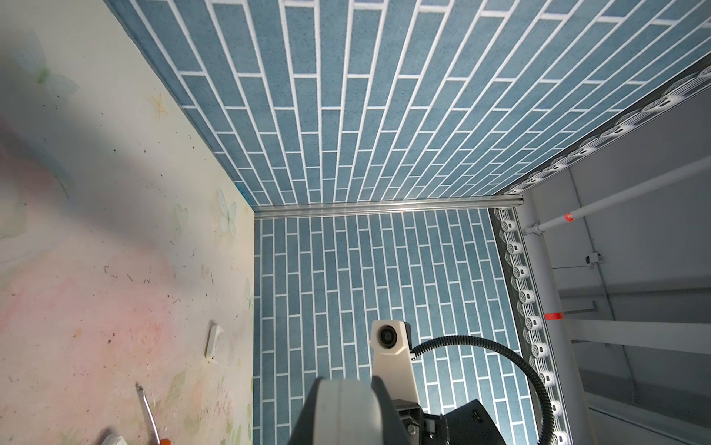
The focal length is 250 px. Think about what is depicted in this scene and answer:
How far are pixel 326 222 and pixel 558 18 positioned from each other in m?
0.672

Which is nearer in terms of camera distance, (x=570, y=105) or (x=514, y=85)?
(x=514, y=85)

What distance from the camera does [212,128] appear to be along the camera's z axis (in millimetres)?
478

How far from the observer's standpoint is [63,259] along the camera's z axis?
197 mm

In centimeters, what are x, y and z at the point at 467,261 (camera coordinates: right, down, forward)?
(41.7, 6.1, 85.5)

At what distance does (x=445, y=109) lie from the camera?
1.535 ft

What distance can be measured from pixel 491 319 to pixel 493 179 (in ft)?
1.372

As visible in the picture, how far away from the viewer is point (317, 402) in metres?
0.077

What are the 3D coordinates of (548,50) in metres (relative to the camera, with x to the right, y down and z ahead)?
(0.296, -0.263, 0.364)

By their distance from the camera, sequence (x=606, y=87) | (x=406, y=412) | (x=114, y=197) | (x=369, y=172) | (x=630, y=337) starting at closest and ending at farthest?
(x=406, y=412) → (x=114, y=197) → (x=606, y=87) → (x=369, y=172) → (x=630, y=337)

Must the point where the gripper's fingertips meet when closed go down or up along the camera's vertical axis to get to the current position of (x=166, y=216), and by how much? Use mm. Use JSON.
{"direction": "up", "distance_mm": 85}

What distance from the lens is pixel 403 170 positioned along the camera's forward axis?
2.215 ft

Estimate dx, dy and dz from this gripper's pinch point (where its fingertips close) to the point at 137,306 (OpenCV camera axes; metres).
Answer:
(-0.227, 0.012, 0.178)

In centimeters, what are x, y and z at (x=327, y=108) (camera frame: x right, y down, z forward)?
(-3.4, -22.6, 44.8)

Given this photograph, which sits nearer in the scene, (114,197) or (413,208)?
(114,197)

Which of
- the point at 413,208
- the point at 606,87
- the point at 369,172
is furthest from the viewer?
the point at 413,208

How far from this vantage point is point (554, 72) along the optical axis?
40.2cm

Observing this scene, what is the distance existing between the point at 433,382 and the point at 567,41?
776 millimetres

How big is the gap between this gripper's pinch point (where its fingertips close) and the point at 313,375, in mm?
736

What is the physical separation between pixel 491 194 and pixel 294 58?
79.2cm

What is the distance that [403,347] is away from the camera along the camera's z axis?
0.253 m

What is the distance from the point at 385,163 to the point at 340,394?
61.4 cm

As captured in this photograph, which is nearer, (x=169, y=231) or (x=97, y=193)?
(x=97, y=193)

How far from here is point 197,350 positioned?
0.394m

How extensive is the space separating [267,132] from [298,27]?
21.3cm

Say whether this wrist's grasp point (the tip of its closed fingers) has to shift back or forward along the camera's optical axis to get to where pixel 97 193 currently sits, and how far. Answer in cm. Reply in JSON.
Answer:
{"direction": "forward", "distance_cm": 13.7}

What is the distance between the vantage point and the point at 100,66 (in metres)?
0.243
